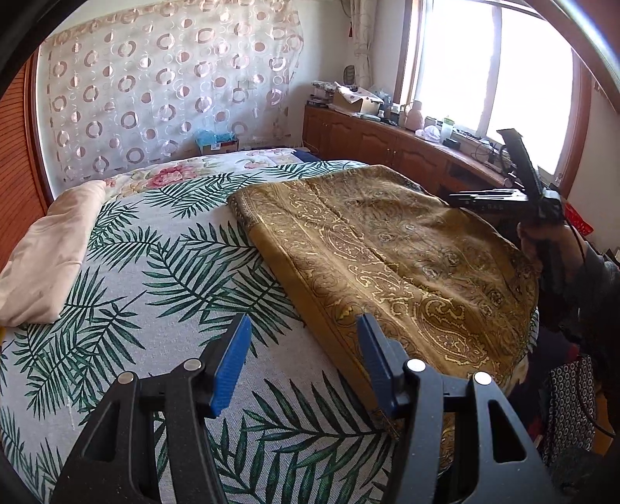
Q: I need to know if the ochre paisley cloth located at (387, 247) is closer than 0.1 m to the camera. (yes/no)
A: No.
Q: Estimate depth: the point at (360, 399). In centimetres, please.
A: About 13.0 cm.
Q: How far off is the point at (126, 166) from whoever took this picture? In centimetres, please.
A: About 139.2 cm.
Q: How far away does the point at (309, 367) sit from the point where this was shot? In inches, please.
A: About 5.8 in.
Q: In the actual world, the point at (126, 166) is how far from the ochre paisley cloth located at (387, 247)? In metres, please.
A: About 2.014 m.
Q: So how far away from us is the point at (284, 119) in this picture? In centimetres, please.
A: About 184.0 cm.
